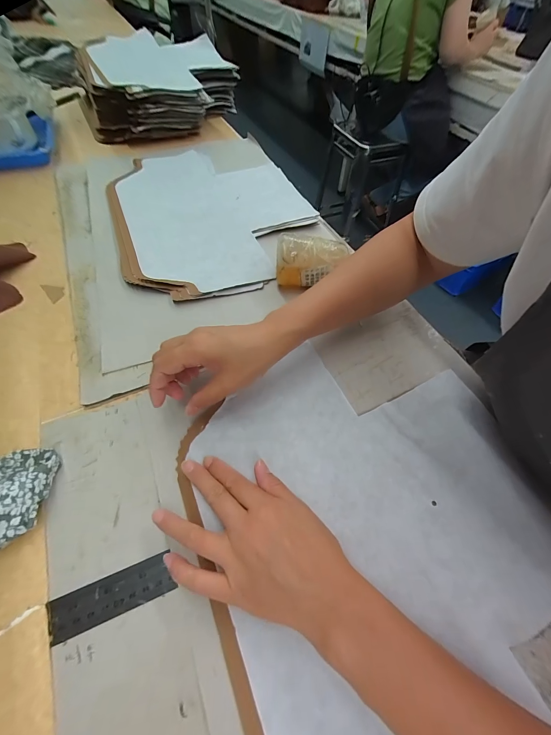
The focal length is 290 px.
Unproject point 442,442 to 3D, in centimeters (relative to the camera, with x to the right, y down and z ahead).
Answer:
(17.3, 7.7, 29.3)

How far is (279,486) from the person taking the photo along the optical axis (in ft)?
0.838

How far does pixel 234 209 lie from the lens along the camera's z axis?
0.507 metres

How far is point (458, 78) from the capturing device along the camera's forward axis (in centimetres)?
98.1

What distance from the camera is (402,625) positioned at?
0.184 m

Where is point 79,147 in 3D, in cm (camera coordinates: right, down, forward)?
(-42.1, -47.7, 65.2)

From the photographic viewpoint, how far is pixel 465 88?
98.8cm

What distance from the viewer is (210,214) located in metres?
0.490

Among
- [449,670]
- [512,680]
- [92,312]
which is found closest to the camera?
[449,670]

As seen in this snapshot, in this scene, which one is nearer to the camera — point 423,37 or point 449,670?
point 449,670

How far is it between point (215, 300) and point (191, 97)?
516 mm

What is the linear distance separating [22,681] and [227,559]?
0.511 feet

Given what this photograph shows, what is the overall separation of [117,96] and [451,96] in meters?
1.145

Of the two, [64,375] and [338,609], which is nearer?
[338,609]

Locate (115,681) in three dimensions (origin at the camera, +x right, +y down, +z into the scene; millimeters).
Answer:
(-111, 221, 216)

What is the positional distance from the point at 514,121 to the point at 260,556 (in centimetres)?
34.4

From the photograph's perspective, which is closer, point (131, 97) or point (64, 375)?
point (64, 375)

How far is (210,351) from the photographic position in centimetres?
26.2

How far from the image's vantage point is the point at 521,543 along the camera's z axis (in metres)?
0.245

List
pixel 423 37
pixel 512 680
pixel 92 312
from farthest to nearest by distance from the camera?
pixel 423 37 → pixel 92 312 → pixel 512 680

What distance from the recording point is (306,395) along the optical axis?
32.5 cm

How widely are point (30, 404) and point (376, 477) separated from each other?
1.191 ft

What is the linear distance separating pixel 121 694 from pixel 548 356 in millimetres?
377
